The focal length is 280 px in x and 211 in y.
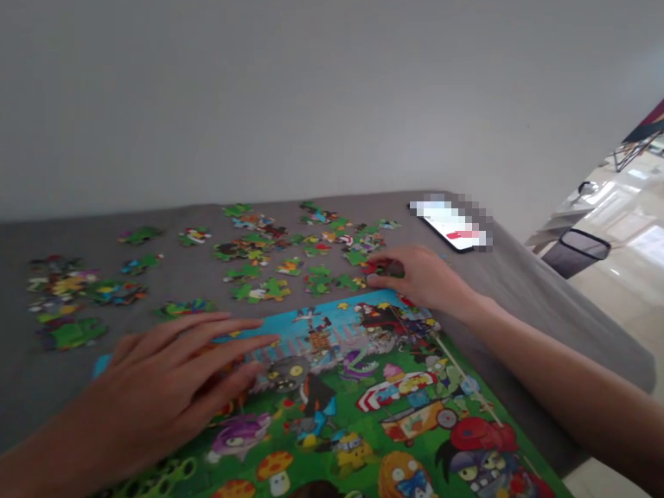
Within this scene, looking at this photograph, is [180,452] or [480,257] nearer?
[180,452]

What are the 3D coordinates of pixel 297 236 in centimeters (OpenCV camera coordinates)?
(-4.4, -2.1, 40.5)

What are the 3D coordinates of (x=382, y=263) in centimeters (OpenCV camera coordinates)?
(6.2, 2.3, 33.2)

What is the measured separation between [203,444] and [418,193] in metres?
0.525

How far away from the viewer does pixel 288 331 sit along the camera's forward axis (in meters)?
0.288

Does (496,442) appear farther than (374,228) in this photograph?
No

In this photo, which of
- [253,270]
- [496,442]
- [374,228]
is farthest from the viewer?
[374,228]

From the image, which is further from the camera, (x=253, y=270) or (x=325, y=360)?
(x=253, y=270)

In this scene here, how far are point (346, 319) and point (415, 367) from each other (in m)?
0.097

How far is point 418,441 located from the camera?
0.198m

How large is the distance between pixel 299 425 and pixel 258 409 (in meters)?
0.037

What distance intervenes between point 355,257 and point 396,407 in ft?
0.751

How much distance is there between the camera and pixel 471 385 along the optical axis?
0.753ft

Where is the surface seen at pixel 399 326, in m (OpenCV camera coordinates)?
(0.073, 0.114, 0.290)

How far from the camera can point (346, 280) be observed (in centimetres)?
34.5

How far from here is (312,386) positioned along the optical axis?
241 millimetres

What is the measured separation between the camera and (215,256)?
0.368 m

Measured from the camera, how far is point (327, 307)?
12.33 inches

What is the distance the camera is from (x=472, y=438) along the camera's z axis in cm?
19.4

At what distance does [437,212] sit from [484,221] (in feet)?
0.284

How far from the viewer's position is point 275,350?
0.887ft

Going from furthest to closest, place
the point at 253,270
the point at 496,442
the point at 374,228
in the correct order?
1. the point at 374,228
2. the point at 253,270
3. the point at 496,442

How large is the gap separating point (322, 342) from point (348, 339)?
26 millimetres
